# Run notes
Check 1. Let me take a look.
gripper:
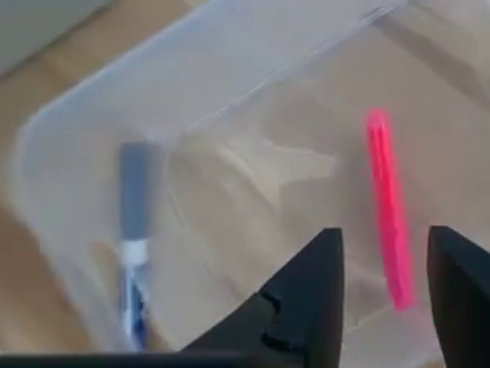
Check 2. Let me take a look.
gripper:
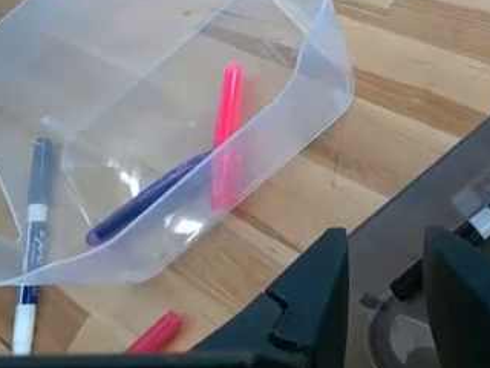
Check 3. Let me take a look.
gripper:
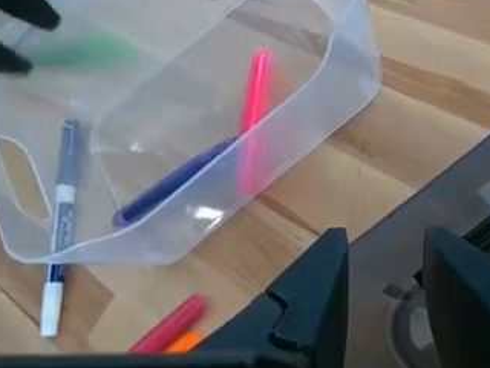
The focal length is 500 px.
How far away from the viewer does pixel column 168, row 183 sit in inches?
About 12.2 inches
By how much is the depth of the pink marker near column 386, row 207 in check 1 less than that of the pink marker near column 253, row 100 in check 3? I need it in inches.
3.0 inches
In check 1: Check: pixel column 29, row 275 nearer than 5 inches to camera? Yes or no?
No
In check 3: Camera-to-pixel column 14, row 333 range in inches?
About 13.1 inches
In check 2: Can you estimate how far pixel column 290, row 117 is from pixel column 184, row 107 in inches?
About 3.8 inches
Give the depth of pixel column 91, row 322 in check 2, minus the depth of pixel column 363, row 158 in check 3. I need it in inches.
1.8 inches
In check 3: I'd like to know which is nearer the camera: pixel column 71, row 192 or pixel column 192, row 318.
Pixel column 192, row 318
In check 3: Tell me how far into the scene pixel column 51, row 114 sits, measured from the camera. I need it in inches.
About 14.9 inches
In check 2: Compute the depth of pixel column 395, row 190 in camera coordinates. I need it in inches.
About 9.6 inches
